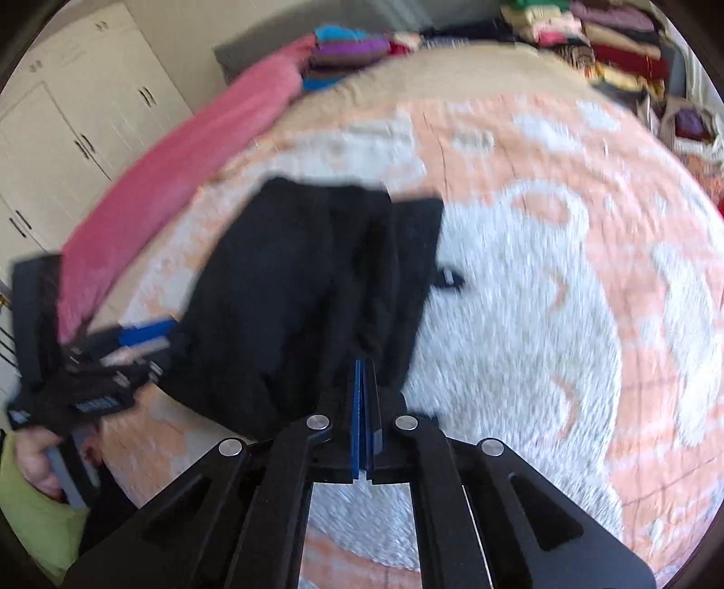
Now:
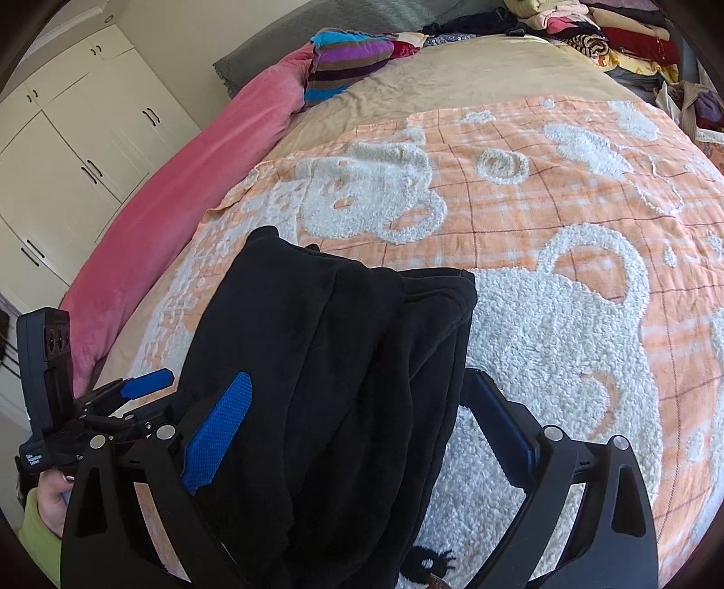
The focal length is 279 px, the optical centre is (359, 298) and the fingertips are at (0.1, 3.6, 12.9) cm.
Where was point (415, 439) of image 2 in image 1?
[404, 296]
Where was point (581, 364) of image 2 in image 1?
[531, 261]
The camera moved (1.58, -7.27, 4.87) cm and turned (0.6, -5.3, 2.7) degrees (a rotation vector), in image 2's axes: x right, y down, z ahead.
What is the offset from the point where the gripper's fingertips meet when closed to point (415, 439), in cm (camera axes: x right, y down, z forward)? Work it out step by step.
In image 1: (404, 296)
Lens distortion: too large to triangulate
Depth by eye ~ 12.5 cm
Right of the camera ~ 2.8 cm
Down from the camera ~ 7.1 cm
From the fingertips = (right, down, depth) - fingertips = (2.8, 7.1, 12.5) - (0.1, 3.6, 12.9) = (2.7, 3.5, -0.4) cm
Between the fingers? no
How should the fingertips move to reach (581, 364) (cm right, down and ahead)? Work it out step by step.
In image 1: (531, 261)
Lens distortion: too large to triangulate
Depth by eye ~ 12.4 cm
Right of the camera ~ 13.3 cm
Down from the camera ~ 4.0 cm
From the fingertips = (right, down, depth) - fingertips = (13.3, 4.0, 12.4) - (0.1, 3.6, 12.9) = (13.2, 0.4, -0.5) cm
Between the fingers? no
